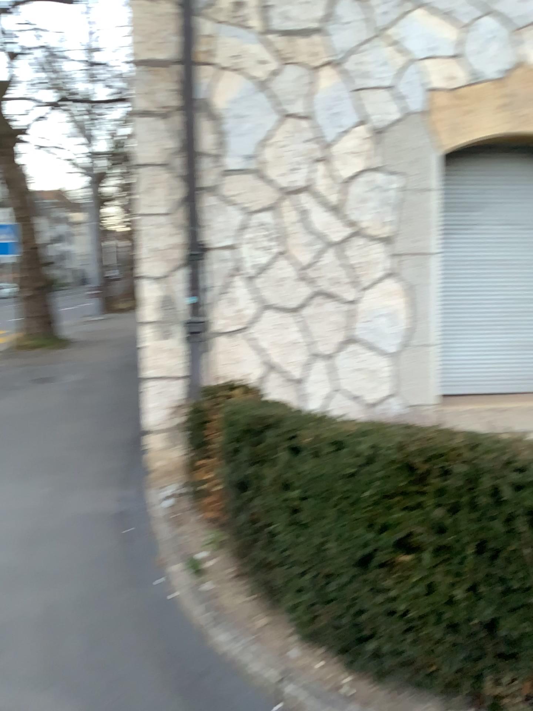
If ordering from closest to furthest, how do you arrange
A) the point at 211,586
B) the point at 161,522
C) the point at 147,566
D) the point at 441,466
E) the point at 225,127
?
1. the point at 441,466
2. the point at 211,586
3. the point at 147,566
4. the point at 161,522
5. the point at 225,127

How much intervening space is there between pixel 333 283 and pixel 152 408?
1542mm

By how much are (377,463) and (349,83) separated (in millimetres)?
3098

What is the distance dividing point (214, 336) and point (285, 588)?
222cm

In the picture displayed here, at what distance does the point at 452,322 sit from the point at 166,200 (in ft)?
8.08

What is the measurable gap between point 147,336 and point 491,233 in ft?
9.29

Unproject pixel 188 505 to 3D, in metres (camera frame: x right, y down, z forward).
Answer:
(-0.41, 0.85, 3.15)

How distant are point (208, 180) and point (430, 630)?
312 centimetres

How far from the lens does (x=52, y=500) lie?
13.6 feet

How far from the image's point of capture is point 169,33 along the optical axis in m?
3.82

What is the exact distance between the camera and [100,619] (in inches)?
104

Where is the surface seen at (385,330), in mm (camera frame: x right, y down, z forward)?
(879, -125, 4277)

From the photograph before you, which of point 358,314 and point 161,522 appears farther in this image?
point 358,314

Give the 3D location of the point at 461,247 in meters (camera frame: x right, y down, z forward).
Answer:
(1.56, -0.80, 4.69)

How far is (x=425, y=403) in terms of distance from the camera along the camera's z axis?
443cm

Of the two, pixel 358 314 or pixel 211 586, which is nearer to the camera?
pixel 211 586

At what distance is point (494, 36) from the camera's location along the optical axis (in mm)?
4180

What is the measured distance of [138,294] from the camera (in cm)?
400

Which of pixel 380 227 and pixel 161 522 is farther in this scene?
pixel 380 227

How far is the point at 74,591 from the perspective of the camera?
9.54 ft

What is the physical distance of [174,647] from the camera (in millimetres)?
2391

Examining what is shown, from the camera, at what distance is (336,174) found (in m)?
4.15

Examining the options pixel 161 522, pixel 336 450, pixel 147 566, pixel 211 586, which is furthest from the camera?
pixel 161 522
